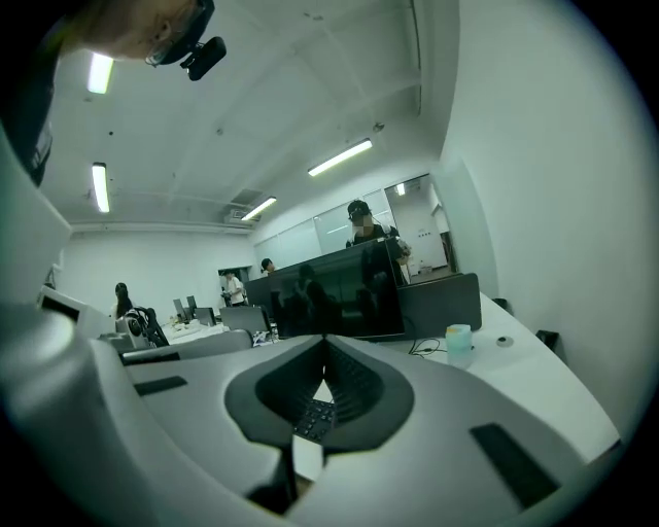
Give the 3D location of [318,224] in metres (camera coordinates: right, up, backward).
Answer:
(-0.236, 0.799, -3.460)

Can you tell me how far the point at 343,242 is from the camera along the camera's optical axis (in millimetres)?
3230

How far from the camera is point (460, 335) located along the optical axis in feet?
1.09

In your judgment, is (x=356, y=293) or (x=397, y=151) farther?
(x=397, y=151)

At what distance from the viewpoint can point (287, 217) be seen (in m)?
3.83

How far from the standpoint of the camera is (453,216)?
2.27 m

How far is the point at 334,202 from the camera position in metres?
3.20

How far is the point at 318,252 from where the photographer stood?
3.54m

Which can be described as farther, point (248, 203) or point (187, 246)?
point (248, 203)

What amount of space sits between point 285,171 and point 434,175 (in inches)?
124.19

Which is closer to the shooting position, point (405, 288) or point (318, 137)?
point (405, 288)

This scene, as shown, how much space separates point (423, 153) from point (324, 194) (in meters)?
2.13

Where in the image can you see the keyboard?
(315, 416)

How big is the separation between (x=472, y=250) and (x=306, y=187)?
352.7 centimetres

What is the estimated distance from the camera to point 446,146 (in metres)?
1.60

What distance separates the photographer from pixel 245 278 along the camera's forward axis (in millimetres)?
4709

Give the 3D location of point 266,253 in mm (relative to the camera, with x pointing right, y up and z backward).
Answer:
(-1851, 188, -4380)

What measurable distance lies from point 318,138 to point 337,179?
91.6cm
